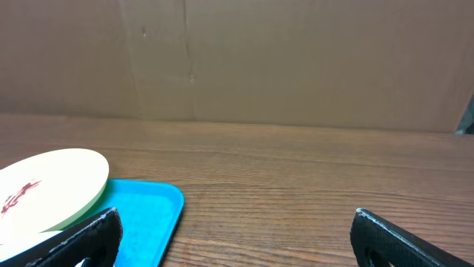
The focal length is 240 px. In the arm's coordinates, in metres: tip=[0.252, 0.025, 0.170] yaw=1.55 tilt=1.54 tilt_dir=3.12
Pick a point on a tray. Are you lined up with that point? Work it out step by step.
Tray: pixel (148, 211)
Where the gripper would land if it went straight down: below the image
Gap right in the image ~ -0.124 m
Gap up in the image ~ 0.187 m
Image right, in the arm's axes = (cos(yaw), sin(yaw)) = (cos(1.55), sin(1.55)) = (0.021, 1.000)
Image up, in the arm's axes = (-sin(yaw), cos(yaw)) = (-1.000, 0.021)
Move = gap right * image right + gap up * image up = -0.124 * (0.021, 1.000) + 0.187 * (-1.000, 0.021) = (-0.190, -0.120) m
Target = tip + move = (0.252, 0.025) + (-0.190, -0.120) = (0.062, -0.095) m
Length of the move = sqrt((-0.190)**2 + (-0.120)**2) = 0.225 m
Lined up (within 0.02 m)? 0.225 >= 0.02, so no
